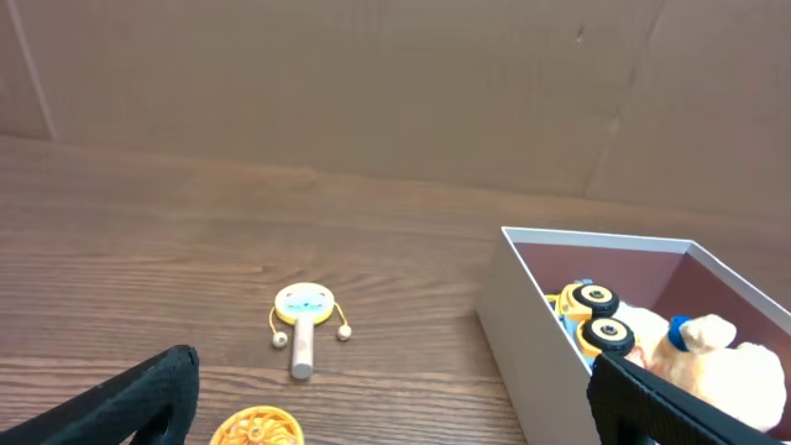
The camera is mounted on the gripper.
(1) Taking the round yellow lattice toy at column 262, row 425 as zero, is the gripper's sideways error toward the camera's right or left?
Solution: right
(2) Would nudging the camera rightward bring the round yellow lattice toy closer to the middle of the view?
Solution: no
